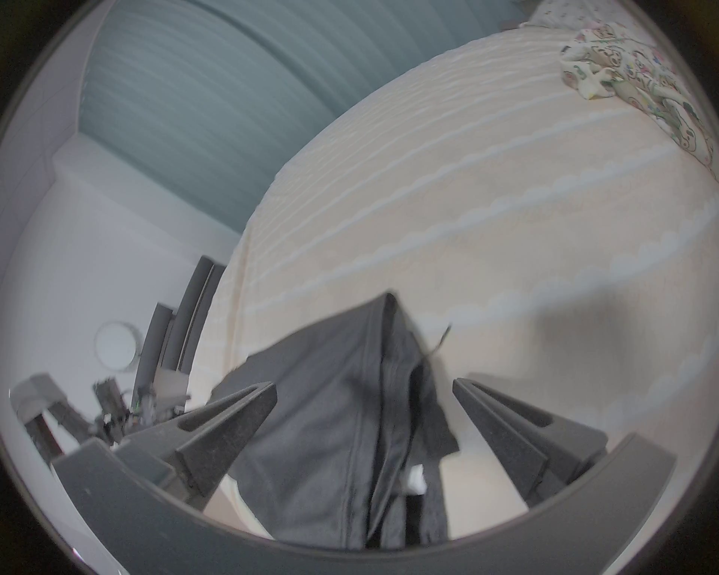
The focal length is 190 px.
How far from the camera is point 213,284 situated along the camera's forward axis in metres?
1.725

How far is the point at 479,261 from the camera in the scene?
12.3 centimetres

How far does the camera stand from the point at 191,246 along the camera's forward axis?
1578 millimetres

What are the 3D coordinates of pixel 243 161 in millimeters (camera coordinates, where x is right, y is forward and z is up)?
(-970, 1296, 1064)

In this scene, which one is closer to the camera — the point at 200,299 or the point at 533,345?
the point at 533,345

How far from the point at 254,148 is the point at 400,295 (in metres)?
1.755

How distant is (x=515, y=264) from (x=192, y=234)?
243.0 cm

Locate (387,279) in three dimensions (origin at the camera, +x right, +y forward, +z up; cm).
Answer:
(2.5, 17.0, 0.8)

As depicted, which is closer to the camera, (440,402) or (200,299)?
(440,402)

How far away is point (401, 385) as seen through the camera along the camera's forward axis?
0.355ft

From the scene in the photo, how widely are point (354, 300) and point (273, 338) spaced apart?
0.146m

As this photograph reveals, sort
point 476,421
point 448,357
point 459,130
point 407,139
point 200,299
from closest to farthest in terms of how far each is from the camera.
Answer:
point 476,421 → point 448,357 → point 459,130 → point 407,139 → point 200,299

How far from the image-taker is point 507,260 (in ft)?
0.360

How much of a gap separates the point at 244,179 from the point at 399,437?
202.8 cm

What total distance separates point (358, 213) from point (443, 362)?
8.04 inches

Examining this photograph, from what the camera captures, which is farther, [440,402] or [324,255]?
[324,255]

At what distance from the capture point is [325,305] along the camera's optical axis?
209mm

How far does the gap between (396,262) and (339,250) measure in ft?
0.291

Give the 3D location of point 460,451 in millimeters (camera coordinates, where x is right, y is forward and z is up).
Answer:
(57, 81, -92)

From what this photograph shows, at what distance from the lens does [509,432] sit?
43 mm

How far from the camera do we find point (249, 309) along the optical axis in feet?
1.168

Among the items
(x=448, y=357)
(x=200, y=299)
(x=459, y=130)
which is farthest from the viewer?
(x=200, y=299)

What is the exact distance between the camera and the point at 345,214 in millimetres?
266
